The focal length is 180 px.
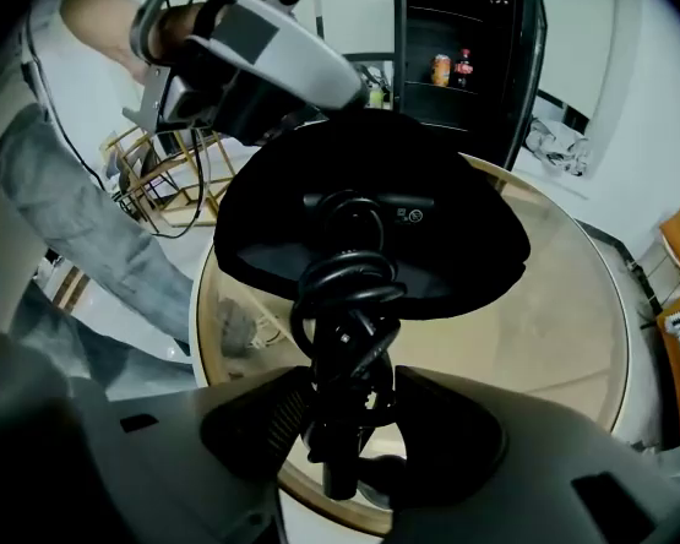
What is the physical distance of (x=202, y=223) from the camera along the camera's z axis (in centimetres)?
105.1

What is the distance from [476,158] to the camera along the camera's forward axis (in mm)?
318

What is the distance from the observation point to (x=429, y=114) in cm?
57.9

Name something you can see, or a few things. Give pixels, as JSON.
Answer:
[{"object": "hair dryer", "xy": [368, 211]}]

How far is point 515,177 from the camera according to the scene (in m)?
0.274
